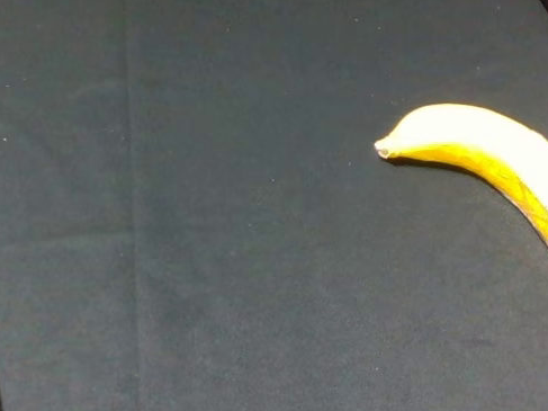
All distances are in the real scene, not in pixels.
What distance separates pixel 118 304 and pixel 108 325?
13mm

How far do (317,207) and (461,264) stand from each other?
88 millimetres

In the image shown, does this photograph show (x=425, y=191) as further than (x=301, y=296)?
Yes

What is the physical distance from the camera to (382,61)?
1.547ft

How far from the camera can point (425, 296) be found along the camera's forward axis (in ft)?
1.253

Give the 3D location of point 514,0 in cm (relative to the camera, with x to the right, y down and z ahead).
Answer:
(17.3, -14.8, 50.9)

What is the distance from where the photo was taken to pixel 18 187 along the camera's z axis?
15.85 inches

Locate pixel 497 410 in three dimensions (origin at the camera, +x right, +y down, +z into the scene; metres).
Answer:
(0.113, 0.104, 0.351)

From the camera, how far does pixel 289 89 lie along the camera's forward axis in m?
0.454

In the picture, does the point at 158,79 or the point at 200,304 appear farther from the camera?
the point at 158,79

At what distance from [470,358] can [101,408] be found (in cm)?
19.2

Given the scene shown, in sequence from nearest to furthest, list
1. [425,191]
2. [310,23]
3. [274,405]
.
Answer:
[274,405] → [425,191] → [310,23]

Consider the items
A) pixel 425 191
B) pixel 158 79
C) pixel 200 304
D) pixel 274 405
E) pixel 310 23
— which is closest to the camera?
pixel 274 405

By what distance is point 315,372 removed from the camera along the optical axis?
1.167 feet

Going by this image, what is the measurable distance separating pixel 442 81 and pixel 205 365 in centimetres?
24.8

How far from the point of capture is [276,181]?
41.5 centimetres

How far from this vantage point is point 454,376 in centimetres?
35.9

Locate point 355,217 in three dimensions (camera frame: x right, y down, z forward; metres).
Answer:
(0.048, 0.007, 0.406)

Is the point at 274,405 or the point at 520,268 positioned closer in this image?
the point at 274,405

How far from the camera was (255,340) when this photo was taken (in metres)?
0.363

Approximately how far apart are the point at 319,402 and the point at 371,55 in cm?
24.2

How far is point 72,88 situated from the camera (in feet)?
1.458

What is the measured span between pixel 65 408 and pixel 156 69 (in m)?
0.227
